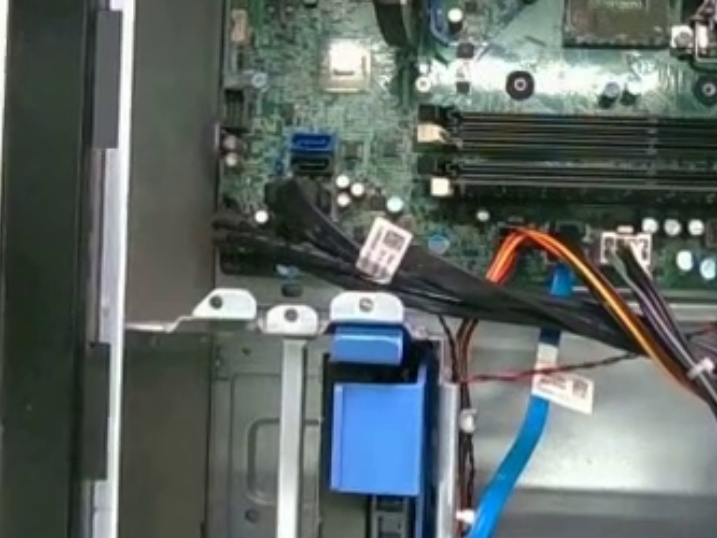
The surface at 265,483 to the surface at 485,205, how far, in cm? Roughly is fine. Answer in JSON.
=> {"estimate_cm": 15}
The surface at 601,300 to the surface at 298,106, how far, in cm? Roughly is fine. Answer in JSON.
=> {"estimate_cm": 15}
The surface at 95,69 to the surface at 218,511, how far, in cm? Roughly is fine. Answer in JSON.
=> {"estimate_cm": 21}
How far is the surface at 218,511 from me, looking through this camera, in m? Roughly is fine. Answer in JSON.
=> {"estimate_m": 0.36}
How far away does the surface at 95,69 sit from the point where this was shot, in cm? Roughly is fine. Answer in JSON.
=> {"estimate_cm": 20}
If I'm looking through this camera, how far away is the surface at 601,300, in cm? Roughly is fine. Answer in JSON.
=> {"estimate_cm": 29}
